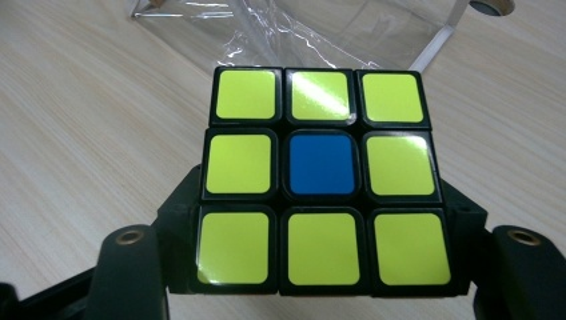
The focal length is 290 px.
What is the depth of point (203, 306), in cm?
16.9
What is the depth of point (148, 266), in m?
0.054
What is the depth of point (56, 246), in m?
0.181
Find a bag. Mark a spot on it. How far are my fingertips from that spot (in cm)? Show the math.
Where the fingertips would meet: pixel (305, 182), depth ≈ 11.2 cm
Bag: pixel (301, 30), depth ≈ 27.2 cm
Forward = object depth - fingertip depth = 27.2 - 11.2 = 16.0 cm
Right of the fingertips ≈ 0.9 cm
Down from the fingertips ≈ -13.2 cm
Distance = √(forward² + right² + down²) = √(16.0² + 0.9² + (-13.2)²) = 20.8 cm
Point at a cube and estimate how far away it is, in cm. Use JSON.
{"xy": [321, 180], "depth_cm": 6.4}
